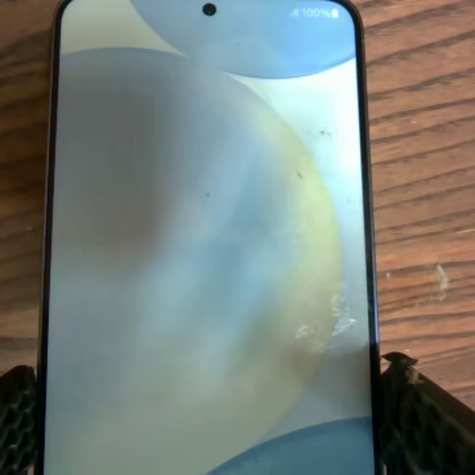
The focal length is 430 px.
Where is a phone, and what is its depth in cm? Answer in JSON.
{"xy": [209, 367], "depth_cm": 9.3}
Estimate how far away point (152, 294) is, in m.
0.094
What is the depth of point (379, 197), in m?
0.141
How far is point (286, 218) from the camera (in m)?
0.096
